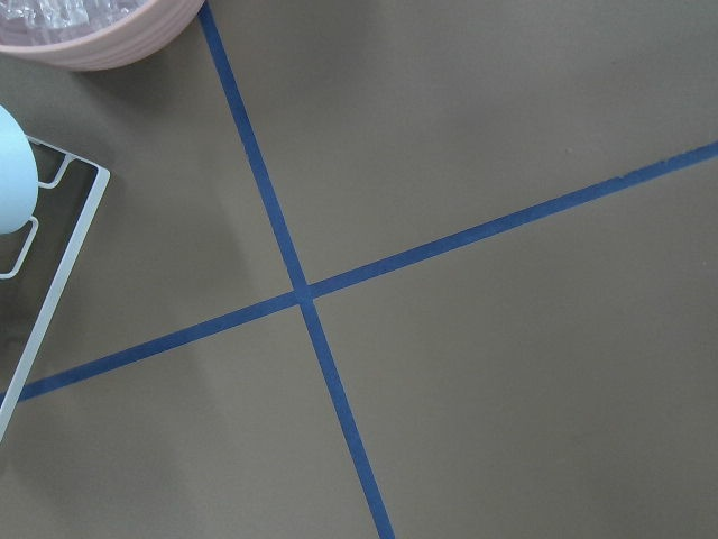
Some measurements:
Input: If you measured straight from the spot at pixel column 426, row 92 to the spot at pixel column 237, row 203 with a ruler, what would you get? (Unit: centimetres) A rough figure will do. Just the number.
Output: 15
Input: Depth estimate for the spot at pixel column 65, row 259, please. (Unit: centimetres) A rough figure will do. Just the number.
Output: 36
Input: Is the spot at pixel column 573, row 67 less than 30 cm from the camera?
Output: No.
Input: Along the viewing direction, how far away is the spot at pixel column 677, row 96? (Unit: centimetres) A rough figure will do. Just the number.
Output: 36
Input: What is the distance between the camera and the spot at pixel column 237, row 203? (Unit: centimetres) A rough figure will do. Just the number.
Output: 36
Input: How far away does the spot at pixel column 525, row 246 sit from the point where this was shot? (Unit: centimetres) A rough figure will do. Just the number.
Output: 36
